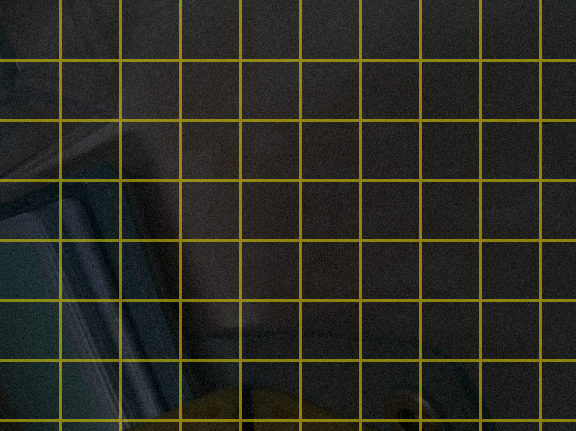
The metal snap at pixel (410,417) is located 3 cm from the end effector's fingertips.
